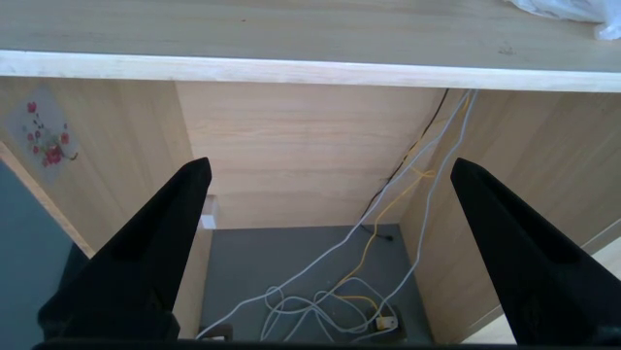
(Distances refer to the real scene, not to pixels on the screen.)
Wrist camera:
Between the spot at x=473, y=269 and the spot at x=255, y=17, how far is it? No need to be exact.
about 83 cm
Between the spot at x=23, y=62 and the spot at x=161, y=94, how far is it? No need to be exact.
about 48 cm
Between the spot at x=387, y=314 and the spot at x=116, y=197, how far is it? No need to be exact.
about 91 cm
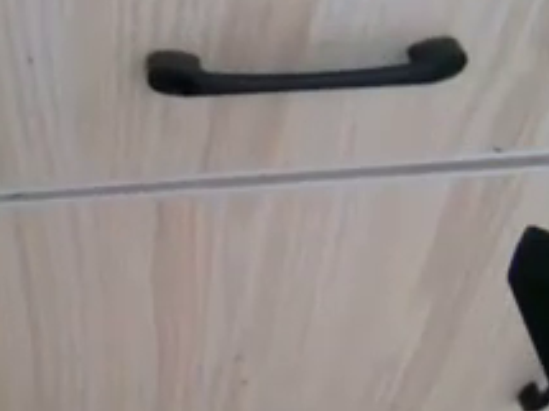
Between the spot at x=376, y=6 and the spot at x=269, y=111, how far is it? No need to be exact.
about 6 cm
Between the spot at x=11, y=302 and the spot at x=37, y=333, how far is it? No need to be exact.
about 3 cm
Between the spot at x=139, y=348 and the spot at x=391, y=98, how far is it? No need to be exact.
about 22 cm
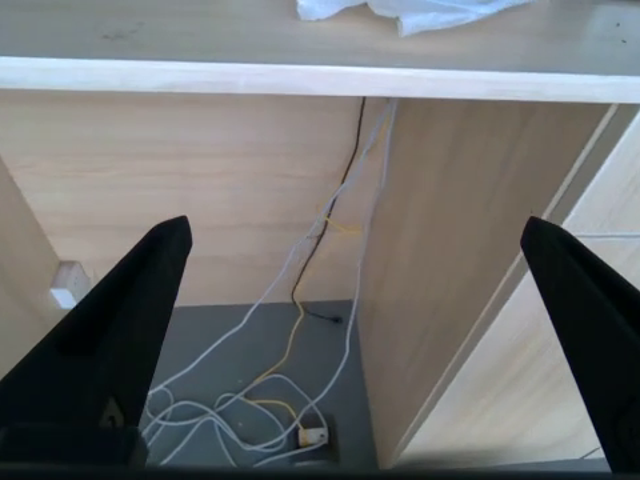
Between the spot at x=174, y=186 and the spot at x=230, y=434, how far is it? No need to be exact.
about 58 cm
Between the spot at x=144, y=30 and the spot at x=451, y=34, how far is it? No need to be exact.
about 19 cm
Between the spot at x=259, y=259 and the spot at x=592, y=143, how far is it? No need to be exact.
about 88 cm
